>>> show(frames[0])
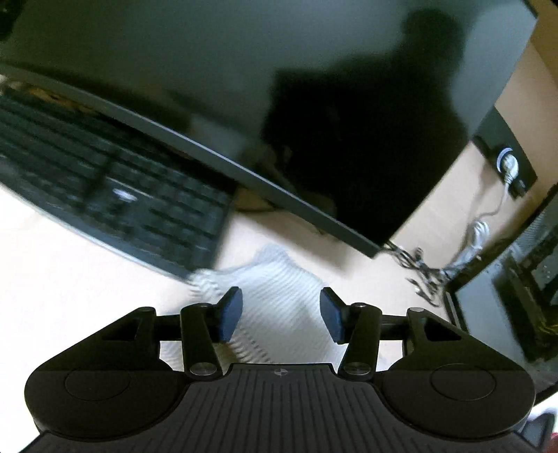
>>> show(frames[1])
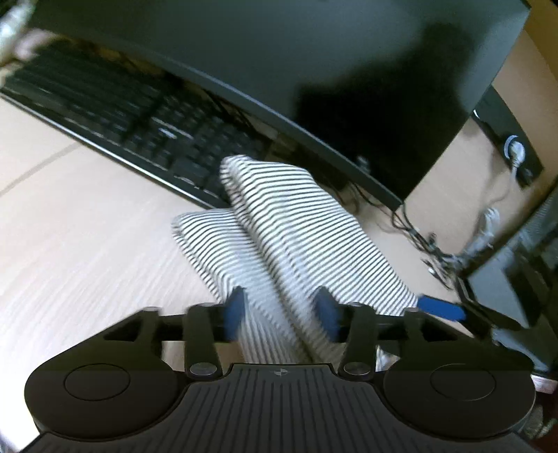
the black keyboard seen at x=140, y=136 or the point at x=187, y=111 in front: the black keyboard seen at x=140, y=136
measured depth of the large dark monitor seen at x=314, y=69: 22.7 cm
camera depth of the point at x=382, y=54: 20.7 cm
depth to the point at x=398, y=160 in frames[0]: 22.0 cm
